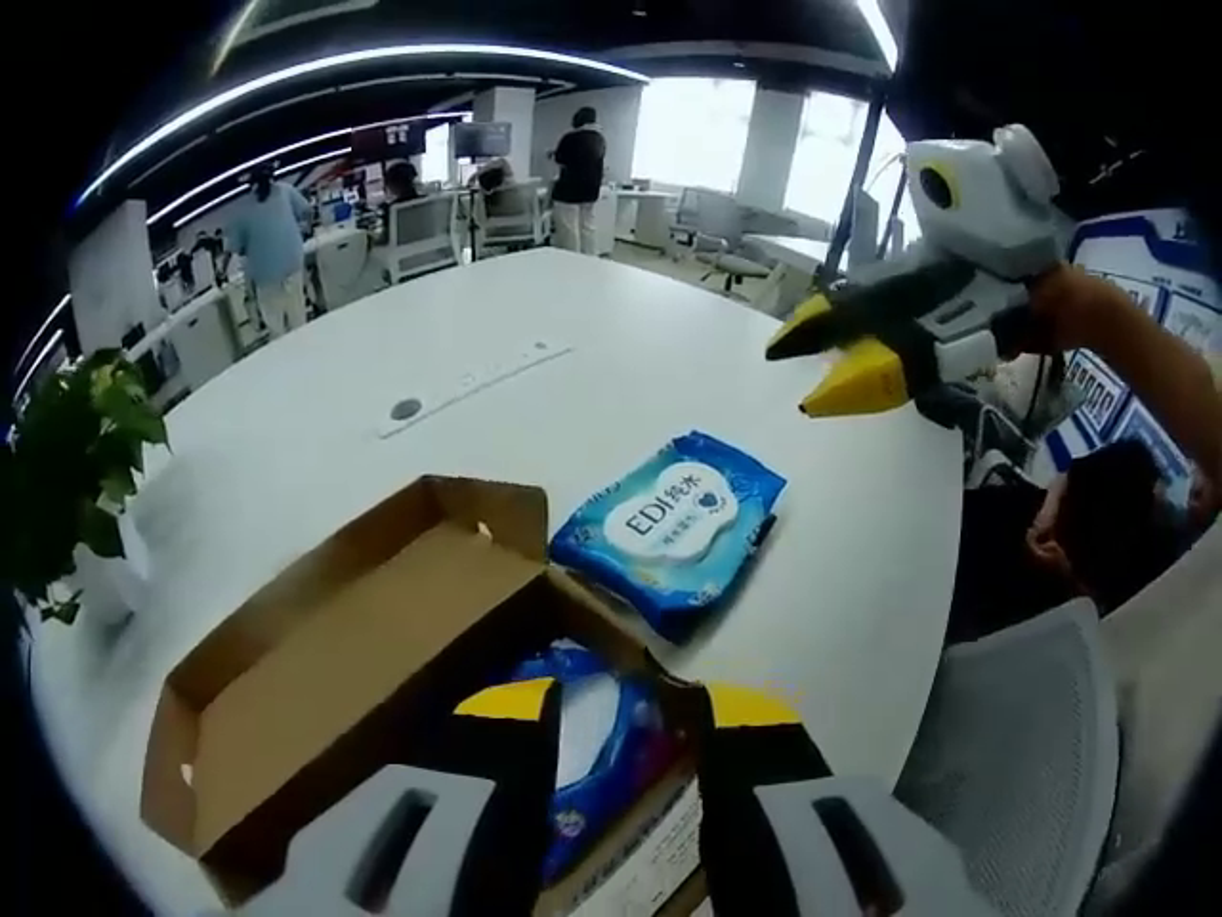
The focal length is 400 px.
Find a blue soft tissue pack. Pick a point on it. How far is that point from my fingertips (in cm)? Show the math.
Where the fingertips would meet: at (621, 653), depth ≈ 12.4 cm
Blue soft tissue pack: at (669, 535), depth ≈ 27.3 cm
Ahead = object depth - fingertip depth = 27.3 - 12.4 = 14.9 cm
Right of the fingertips ≈ 2.9 cm
Down from the fingertips ≈ -2.5 cm
Distance = √(ahead² + right² + down²) = √(14.9² + 2.9² + (-2.5)²) = 15.4 cm
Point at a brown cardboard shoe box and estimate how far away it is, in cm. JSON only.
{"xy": [316, 686], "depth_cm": 14.9}
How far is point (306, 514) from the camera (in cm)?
29.7
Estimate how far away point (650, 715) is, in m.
0.180
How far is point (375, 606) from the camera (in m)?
0.206
